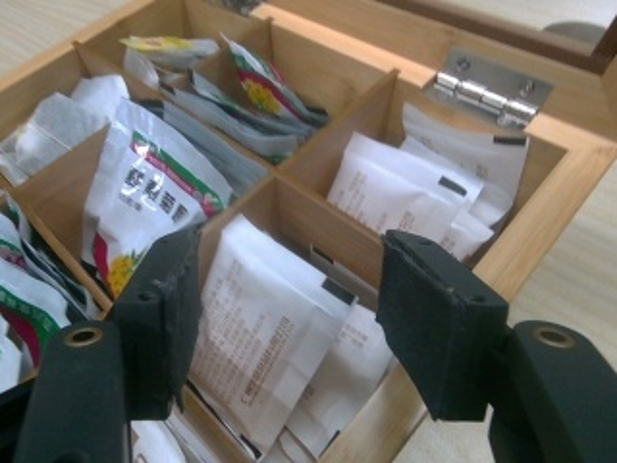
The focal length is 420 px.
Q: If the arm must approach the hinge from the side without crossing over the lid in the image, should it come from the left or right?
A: left
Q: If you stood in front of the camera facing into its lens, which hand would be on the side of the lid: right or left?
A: left
